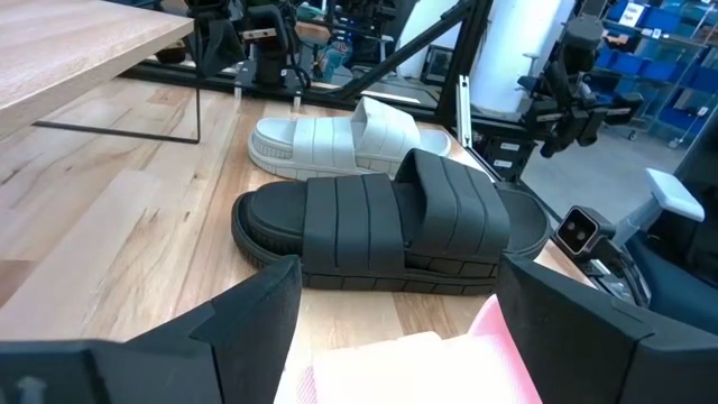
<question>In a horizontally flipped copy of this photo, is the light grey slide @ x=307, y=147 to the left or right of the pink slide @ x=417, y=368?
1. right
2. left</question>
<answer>1</answer>
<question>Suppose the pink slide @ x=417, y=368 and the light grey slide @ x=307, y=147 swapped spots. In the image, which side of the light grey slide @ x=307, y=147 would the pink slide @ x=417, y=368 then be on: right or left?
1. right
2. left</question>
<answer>2</answer>
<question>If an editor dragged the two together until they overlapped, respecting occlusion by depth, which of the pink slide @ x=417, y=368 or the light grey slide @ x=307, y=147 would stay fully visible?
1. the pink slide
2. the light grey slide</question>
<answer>1</answer>
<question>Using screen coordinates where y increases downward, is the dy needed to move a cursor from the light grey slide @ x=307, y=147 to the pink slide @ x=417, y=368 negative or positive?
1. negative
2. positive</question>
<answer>2</answer>
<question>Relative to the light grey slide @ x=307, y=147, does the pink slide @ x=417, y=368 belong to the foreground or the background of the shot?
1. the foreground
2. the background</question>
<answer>1</answer>
